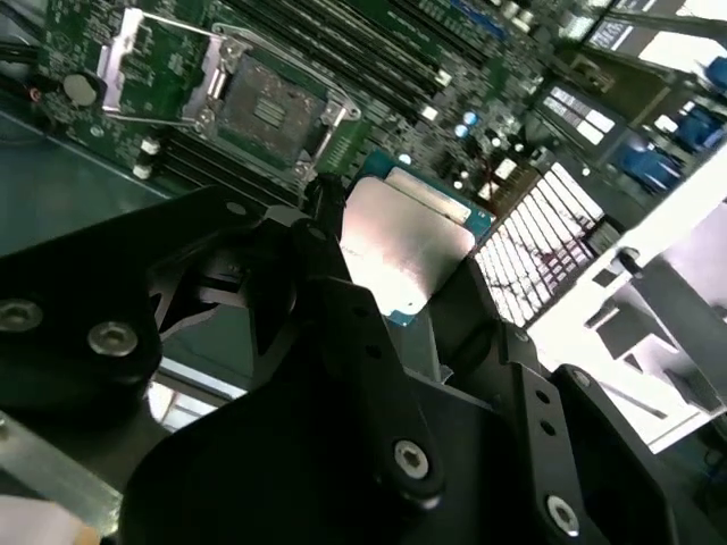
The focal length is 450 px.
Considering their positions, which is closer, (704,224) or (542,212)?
(542,212)

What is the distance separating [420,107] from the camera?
280 millimetres

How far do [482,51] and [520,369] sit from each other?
23.4cm

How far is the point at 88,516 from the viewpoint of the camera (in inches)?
2.29

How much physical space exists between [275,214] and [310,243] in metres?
0.02

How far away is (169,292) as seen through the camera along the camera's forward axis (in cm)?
9.3

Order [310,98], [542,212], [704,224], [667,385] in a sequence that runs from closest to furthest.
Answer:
1. [542,212]
2. [310,98]
3. [704,224]
4. [667,385]

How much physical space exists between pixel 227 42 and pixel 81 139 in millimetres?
132

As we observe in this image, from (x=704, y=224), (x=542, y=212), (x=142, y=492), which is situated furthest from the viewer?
(x=704, y=224)

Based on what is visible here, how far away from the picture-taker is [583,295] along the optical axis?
0.18 metres

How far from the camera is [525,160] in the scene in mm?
296

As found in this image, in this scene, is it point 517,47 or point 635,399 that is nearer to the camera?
point 517,47

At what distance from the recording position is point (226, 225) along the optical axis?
0.10m

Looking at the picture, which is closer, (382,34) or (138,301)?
(138,301)

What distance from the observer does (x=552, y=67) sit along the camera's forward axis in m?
0.28

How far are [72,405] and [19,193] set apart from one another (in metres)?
0.26

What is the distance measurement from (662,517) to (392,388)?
5.7 cm

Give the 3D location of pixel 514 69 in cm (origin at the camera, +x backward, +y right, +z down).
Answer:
(-27.8, 9.4, -12.4)

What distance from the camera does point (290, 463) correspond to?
6.4 cm

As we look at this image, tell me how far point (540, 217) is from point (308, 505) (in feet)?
0.76

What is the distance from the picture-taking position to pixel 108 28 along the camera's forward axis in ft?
0.90

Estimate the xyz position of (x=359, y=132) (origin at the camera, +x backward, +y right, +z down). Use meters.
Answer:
(-0.304, -0.002, -0.092)

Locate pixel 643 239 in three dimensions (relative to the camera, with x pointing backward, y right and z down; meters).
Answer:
(-0.170, 0.107, -0.011)
